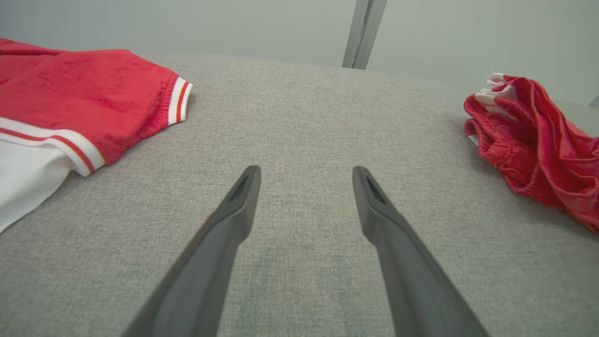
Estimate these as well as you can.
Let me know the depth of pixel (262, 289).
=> About 13.0 centimeters.
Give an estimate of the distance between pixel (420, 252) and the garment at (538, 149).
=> About 19.1 centimeters.
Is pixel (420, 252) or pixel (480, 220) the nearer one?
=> Pixel (420, 252).
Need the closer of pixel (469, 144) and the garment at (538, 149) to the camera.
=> The garment at (538, 149).
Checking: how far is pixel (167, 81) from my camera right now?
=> About 21.9 centimeters.
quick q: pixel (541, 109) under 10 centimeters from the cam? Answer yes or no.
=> No.
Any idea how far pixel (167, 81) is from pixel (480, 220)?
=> About 30.4 centimeters.
